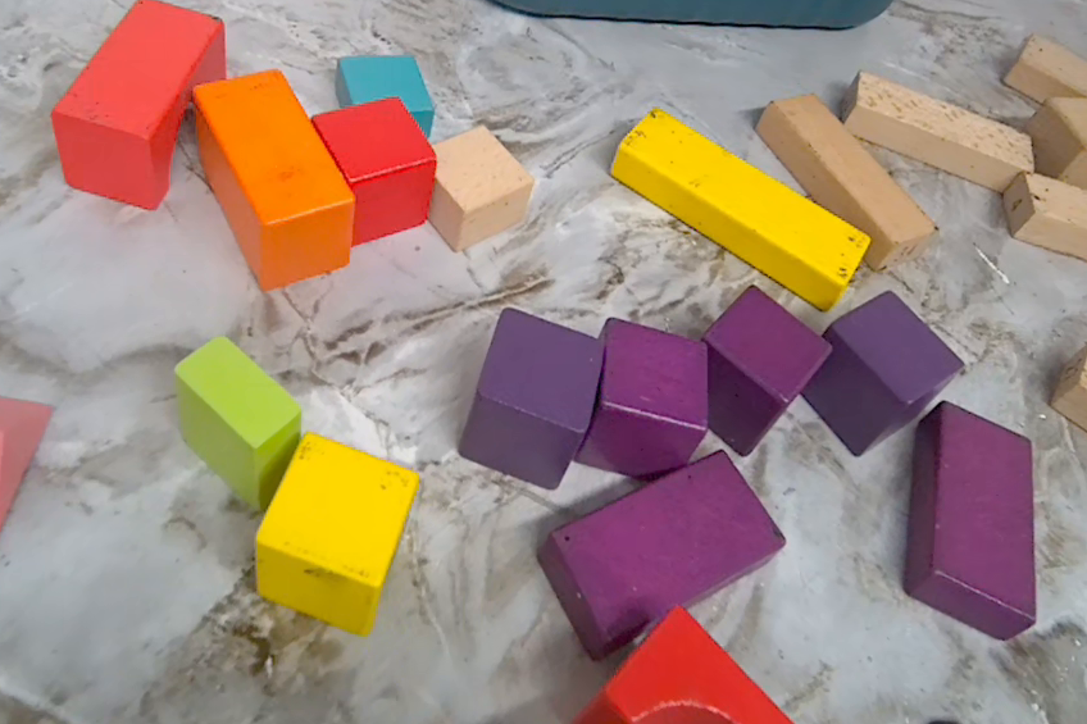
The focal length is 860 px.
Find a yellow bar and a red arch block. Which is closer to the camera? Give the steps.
Yellow bar: pixel (712, 187), depth ≈ 30.5 cm
Red arch block: pixel (686, 700), depth ≈ 18.2 cm
Compare the depths: 18.2 < 30.5
Answer: red arch block
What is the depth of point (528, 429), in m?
0.222
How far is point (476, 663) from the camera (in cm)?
20.7
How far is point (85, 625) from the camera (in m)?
0.195
